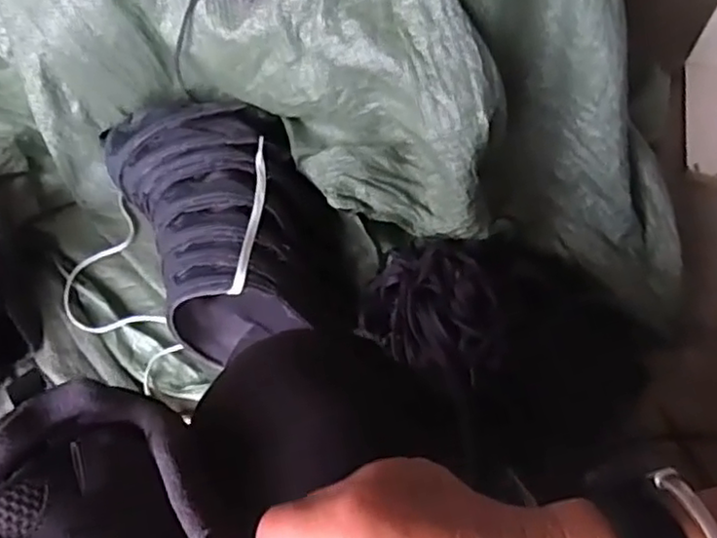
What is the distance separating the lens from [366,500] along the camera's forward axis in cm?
23.6

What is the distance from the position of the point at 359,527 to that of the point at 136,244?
2.247ft

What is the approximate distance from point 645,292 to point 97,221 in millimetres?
701

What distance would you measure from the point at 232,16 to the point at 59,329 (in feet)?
1.359

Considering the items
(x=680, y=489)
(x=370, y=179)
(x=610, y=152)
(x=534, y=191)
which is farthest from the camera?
(x=534, y=191)

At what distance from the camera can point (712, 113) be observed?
3.172 ft

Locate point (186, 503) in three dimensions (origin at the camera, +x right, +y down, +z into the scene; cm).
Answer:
(-7.2, 9.8, 27.5)

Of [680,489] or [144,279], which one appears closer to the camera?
[680,489]

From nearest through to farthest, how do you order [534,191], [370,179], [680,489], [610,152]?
[680,489]
[370,179]
[610,152]
[534,191]

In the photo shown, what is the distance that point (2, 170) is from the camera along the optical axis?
2.854 feet

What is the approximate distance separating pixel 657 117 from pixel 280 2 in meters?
0.586

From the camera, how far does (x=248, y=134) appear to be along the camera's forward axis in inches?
30.60

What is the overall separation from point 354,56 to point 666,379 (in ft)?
1.708

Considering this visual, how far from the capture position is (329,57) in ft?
2.161

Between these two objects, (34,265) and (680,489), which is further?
(34,265)

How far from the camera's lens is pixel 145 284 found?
822 millimetres

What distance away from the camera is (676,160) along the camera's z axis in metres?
0.920

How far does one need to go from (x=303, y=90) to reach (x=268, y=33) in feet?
0.226

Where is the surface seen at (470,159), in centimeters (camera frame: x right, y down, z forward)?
(11.0, -10.8, 64.6)

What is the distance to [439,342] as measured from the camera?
659mm

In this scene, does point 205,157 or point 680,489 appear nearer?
point 680,489

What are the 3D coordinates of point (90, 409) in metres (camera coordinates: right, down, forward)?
(-0.131, 0.069, 0.320)

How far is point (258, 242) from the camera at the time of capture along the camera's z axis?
68.5cm
